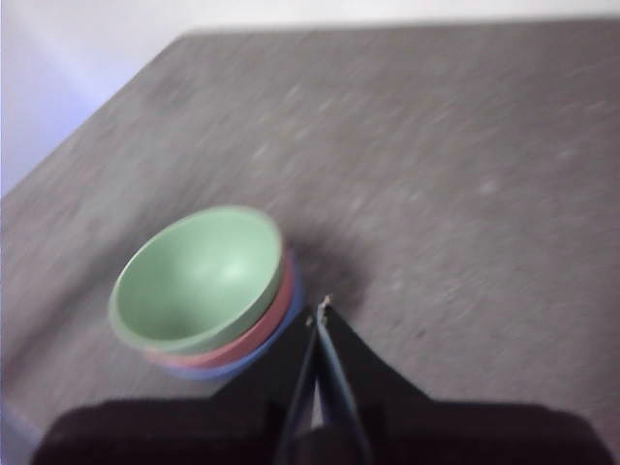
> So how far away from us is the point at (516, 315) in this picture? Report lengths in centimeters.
37.7 cm
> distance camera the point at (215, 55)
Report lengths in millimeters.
860 mm
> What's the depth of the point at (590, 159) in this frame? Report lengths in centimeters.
45.2 cm
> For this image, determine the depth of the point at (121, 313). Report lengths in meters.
0.361 m
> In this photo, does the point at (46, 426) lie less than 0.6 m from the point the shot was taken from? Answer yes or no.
yes
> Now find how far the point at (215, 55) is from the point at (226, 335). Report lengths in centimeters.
69.1 cm
